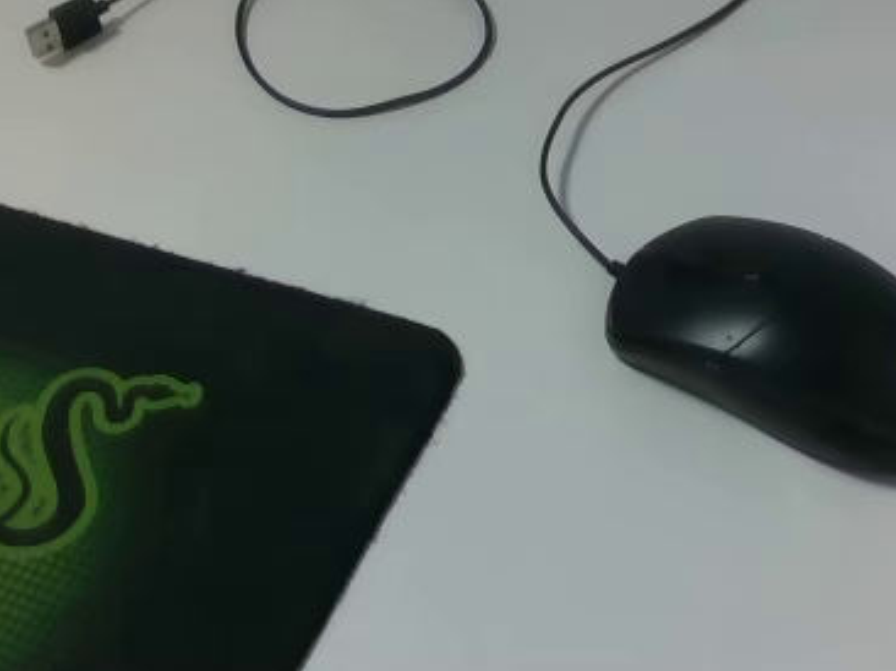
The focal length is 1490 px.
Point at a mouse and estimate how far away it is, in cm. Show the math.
Pixel: (755, 314)
Endpoints: (759, 430), (850, 248)
Span in the image = √((850 − 759)² + (430 − 248)²) = 203 px
True span ≈ 5.9 cm
Distance = focal length × true span ÷ span in the image = 1490 × 5.9 ÷ 203 = 43.3 cm
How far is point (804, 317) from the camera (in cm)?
41.6
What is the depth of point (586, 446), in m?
0.44
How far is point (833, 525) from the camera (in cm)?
41.5
